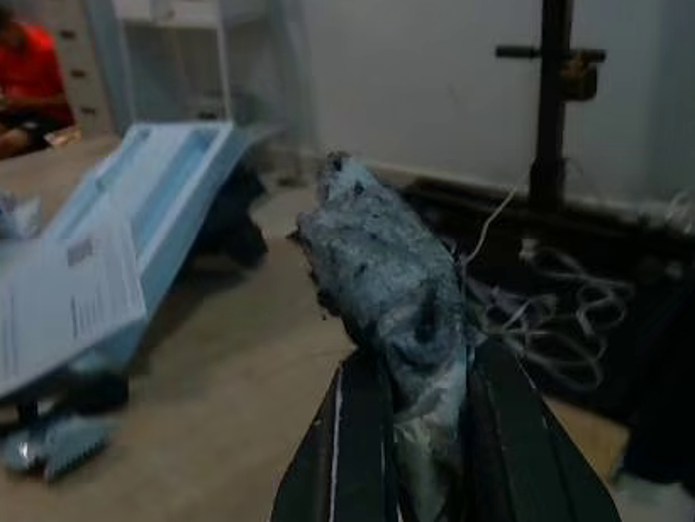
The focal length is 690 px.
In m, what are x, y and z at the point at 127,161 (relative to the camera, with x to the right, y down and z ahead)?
(-0.153, -0.069, 0.485)

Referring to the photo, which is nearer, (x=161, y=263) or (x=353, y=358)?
(x=353, y=358)

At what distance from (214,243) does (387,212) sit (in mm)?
370

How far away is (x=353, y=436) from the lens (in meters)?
0.078

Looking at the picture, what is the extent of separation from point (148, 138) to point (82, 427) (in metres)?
0.221

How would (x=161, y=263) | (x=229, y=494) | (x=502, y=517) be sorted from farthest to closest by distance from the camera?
(x=161, y=263), (x=229, y=494), (x=502, y=517)

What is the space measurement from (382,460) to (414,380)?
0.054 ft

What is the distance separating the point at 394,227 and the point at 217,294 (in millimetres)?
396

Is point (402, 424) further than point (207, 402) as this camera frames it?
No

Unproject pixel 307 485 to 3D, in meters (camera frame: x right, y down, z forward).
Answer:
(-0.004, 0.025, 0.076)

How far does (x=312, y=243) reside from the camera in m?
0.109

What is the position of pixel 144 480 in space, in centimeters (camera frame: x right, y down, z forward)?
(-10.0, 10.8, 34.3)

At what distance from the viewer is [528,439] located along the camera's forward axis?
0.256 ft

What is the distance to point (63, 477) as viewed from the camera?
1.136 ft

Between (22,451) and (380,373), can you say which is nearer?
(380,373)

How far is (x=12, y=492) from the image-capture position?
342 mm

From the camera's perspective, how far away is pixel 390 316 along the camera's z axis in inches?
3.68

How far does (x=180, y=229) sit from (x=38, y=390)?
0.121 meters

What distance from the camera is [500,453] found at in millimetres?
77

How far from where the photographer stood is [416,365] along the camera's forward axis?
0.091 m

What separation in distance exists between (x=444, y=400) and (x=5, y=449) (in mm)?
334

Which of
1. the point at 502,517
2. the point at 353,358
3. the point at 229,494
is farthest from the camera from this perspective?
the point at 229,494

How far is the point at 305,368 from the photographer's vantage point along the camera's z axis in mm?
410
